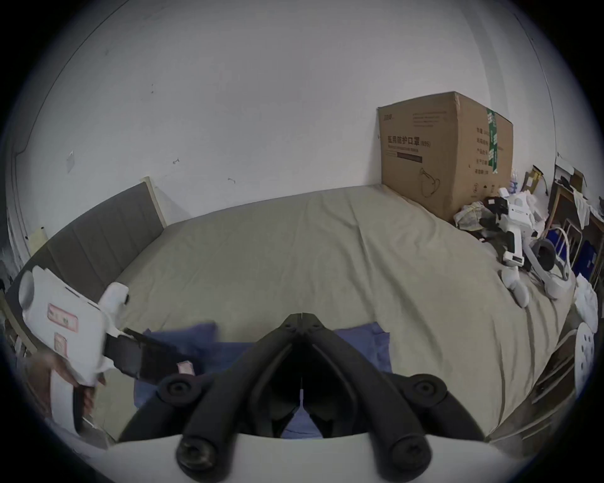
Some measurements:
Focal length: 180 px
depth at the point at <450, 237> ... 0.443 metres.
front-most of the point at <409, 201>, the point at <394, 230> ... The point at <394, 230>.
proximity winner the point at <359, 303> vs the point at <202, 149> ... The point at <359, 303>.
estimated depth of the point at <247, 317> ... 0.328 metres.
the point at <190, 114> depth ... 0.722 metres.
